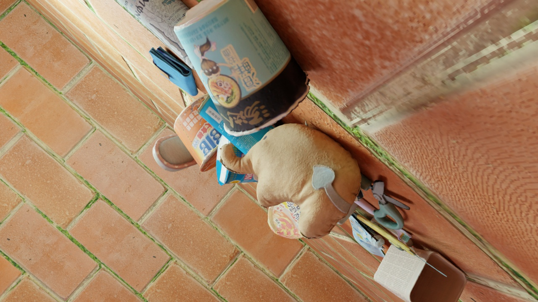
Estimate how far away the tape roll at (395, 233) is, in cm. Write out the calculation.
Edge pixels: (372, 217), (413, 244)
Actual span ≈ 9.2 cm
Span in the image = sqrt((413 - 372)^2 + (244 - 217)^2) = 49 px
Focal length ≈ 390 px
Depth = focal length * actual span / span in the image = 390 * 9.2 / 49 = 73.2 cm
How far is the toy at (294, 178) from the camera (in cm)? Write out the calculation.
Edge pixels: (228, 144), (315, 238)
Actual span ≈ 18.8 cm
Span in the image = sqrt((315 - 228)^2 + (238 - 144)^2) = 128 px
Depth = focal length * actual span / span in the image = 390 * 18.8 / 128 = 57.3 cm
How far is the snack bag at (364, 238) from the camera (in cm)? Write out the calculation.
Edge pixels: (349, 220), (383, 249)
Actual span ≈ 9.4 cm
Span in the image = sqrt((383 - 349)^2 + (249 - 220)^2) = 45 px
Depth = focal length * actual span / span in the image = 390 * 9.4 / 45 = 81.5 cm
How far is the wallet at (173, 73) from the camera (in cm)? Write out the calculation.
Edge pixels: (148, 51), (197, 87)
Actual span ≈ 13.6 cm
Span in the image = sqrt((197 - 148)^2 + (87 - 51)^2) = 61 px
Depth = focal length * actual span / span in the image = 390 * 13.6 / 61 = 87.0 cm
